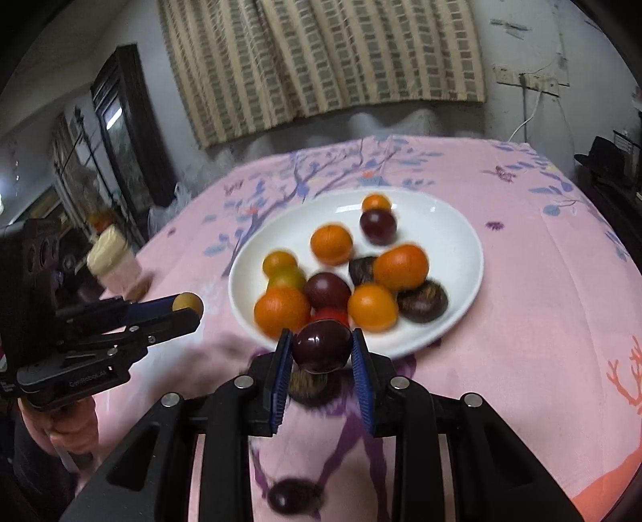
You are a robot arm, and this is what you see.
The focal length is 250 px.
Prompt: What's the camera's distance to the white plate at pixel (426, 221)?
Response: 27.0 centimetres

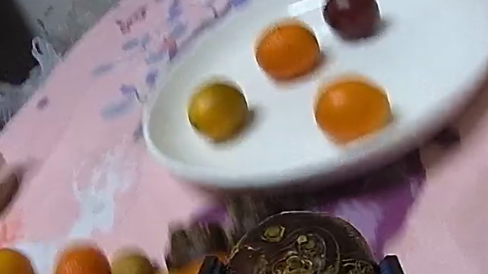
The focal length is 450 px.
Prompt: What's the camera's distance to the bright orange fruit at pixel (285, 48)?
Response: 30.1 centimetres

